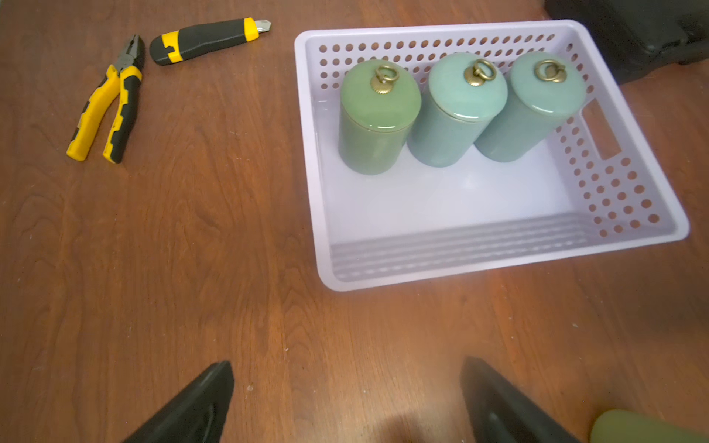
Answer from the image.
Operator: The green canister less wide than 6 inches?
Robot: Yes.
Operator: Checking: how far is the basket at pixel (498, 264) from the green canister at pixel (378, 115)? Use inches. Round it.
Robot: 6
